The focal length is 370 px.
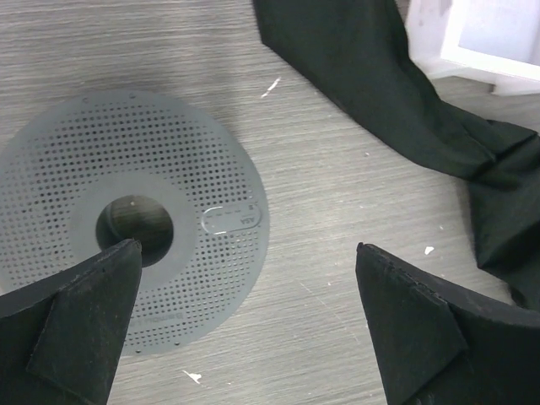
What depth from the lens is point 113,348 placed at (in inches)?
4.58

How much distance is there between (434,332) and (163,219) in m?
0.243

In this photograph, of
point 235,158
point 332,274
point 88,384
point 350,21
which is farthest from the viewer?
point 332,274

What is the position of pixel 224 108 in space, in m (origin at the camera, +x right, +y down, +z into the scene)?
(-0.041, -0.083, 0.320)

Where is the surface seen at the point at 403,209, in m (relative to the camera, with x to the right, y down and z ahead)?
(0.138, 0.008, 0.384)

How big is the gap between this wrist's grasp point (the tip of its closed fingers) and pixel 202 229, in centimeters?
12.7

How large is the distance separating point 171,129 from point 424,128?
0.745 ft

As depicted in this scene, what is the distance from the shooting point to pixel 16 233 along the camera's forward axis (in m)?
0.240

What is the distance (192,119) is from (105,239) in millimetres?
111

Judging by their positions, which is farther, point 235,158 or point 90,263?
point 235,158

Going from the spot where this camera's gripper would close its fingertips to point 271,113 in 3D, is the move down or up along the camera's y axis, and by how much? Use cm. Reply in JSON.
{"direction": "up", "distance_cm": 9.9}

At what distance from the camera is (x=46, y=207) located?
0.241m

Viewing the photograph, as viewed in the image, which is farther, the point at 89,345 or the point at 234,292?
the point at 234,292

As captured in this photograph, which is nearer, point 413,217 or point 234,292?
point 234,292

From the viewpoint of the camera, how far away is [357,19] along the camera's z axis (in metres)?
0.313

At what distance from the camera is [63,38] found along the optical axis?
279mm

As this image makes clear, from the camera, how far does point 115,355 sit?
0.118 m

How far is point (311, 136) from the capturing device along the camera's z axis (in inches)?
13.56

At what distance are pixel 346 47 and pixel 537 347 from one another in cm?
30.1

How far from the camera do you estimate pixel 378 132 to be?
0.345 meters

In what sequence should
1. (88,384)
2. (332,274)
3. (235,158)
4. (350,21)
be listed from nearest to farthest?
(88,384) < (235,158) < (350,21) < (332,274)

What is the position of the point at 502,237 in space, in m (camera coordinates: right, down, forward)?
(0.241, 0.036, 0.386)

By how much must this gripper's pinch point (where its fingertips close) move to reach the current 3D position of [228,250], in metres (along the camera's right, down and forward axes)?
(-0.023, 0.018, 0.128)

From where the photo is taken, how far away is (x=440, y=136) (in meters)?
0.342

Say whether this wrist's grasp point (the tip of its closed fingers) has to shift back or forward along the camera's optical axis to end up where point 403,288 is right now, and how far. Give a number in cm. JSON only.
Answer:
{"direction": "back", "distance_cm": 4.6}

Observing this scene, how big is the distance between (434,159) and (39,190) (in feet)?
1.106

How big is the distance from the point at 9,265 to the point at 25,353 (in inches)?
8.54
